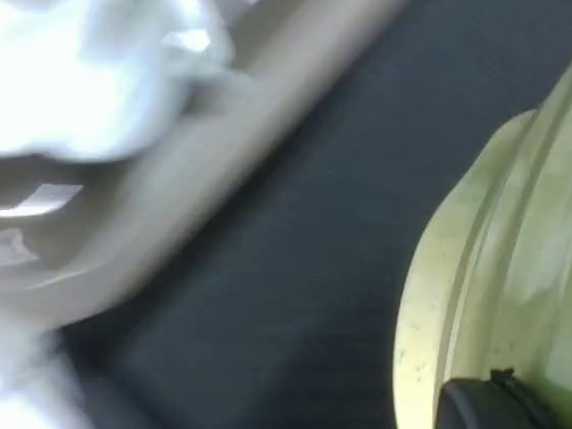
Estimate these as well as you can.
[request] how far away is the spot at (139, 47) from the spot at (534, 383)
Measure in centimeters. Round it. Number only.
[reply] 25
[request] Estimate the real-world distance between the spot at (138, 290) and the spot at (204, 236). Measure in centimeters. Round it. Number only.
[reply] 3
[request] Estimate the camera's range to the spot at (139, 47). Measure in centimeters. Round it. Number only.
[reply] 33
